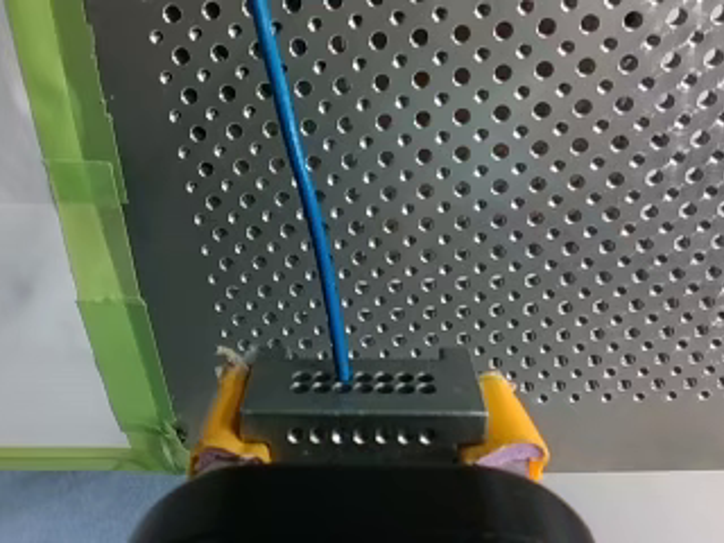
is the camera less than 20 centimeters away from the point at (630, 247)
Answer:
Nope.
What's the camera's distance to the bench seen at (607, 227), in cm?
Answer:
36.8 centimeters.
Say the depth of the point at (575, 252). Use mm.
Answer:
377 millimeters.
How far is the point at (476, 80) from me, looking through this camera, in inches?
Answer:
13.2 inches.
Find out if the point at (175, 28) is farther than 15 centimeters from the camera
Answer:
Yep.
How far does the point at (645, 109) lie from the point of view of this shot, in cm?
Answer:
33.6 centimeters.
